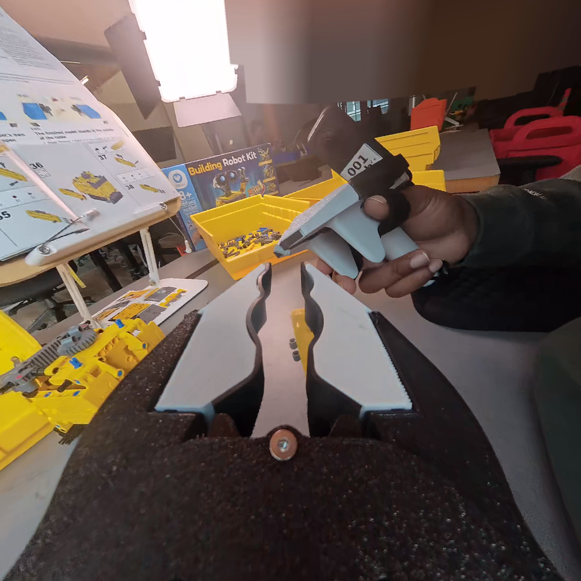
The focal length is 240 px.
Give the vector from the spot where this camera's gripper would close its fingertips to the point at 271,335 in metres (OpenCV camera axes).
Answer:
(-0.026, 0.075, 0.178)

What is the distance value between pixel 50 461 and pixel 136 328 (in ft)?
0.504

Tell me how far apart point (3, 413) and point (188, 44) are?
71.3 cm

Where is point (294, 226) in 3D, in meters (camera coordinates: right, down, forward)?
(0.003, -0.042, 0.159)

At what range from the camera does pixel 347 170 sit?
258 mm

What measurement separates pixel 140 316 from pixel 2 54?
42.5 centimetres

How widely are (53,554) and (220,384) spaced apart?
39 millimetres

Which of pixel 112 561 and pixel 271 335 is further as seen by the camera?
pixel 271 335

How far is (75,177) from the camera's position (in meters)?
0.355

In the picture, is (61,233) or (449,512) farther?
(61,233)

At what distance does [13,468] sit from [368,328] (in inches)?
14.74

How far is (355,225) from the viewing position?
0.568 ft

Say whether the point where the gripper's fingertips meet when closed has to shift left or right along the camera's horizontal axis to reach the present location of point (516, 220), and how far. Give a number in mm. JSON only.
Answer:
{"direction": "right", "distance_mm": 201}

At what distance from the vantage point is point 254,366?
0.074m

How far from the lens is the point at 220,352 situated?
0.258 feet

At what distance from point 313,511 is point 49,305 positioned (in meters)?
2.536

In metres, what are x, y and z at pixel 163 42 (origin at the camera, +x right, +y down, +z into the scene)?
(-0.259, -0.506, 0.497)

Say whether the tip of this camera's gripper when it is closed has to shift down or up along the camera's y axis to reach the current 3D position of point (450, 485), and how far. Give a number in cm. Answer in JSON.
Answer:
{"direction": "down", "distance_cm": 5.2}

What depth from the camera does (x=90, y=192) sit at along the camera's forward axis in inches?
14.28

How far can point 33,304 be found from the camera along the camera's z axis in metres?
2.386

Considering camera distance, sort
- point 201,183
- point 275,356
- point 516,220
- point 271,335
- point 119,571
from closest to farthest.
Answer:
point 119,571 → point 516,220 → point 275,356 → point 271,335 → point 201,183

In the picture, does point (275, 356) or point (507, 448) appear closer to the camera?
point (507, 448)

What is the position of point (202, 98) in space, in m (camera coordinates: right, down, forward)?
(-0.245, -0.535, 0.678)

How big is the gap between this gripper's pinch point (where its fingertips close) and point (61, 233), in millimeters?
340

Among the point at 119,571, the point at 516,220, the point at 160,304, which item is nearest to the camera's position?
the point at 119,571

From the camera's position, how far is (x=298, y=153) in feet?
3.506

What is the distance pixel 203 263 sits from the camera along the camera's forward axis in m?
0.626
